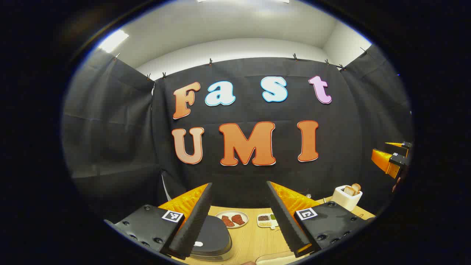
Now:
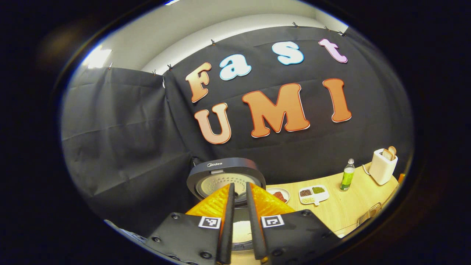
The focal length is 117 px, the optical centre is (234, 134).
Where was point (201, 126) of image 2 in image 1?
[176, 143]
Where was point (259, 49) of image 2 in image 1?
[249, 80]
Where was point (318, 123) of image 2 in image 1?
[284, 160]
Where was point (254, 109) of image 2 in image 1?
[228, 140]
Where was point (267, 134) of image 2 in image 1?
[235, 164]
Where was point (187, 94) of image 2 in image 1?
[170, 108]
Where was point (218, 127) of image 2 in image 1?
[191, 148]
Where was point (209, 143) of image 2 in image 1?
[180, 161]
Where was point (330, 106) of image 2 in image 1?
[299, 147]
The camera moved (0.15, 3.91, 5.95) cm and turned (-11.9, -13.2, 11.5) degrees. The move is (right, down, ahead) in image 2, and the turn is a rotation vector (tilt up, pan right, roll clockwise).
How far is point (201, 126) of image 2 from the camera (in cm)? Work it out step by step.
Match in image 1: (176, 143)
Lens distortion: too large to triangulate
Depth by eye ≈ 92.2 cm
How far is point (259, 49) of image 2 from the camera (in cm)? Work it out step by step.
Match in image 1: (249, 80)
Lens distortion: too large to triangulate
Depth by eye ≈ 60.2 cm
